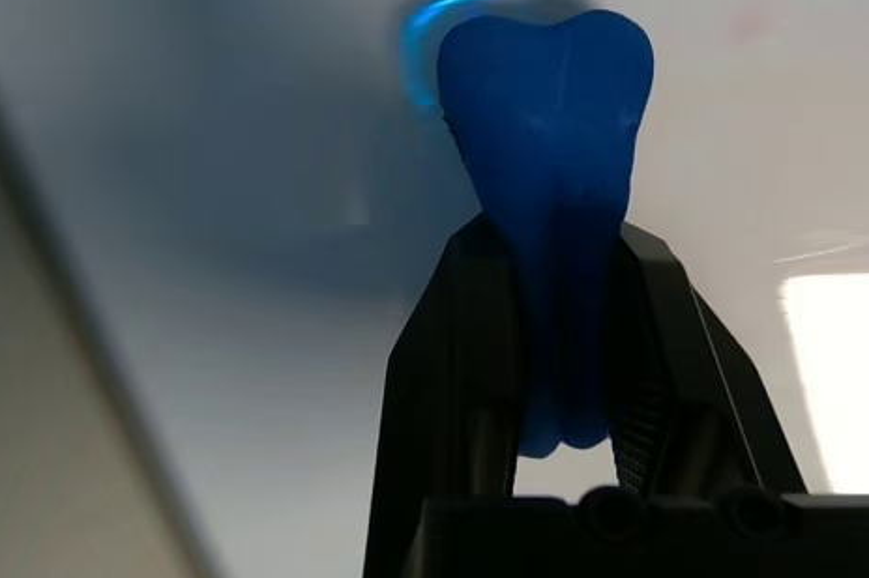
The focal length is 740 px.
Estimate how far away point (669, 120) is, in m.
0.163
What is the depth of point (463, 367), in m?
0.091
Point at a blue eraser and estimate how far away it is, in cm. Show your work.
Location: (542, 101)
Endpoints: (543, 25), (558, 441)
Size in the image = sqrt((558 - 543)^2 + (441 - 25)^2) = 416 px
Actual size ≈ 7.1 cm
Distance = focal length * actual size / size in the image = 740 * 7.1 / 416 = 12.6 cm
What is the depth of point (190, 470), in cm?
17.4
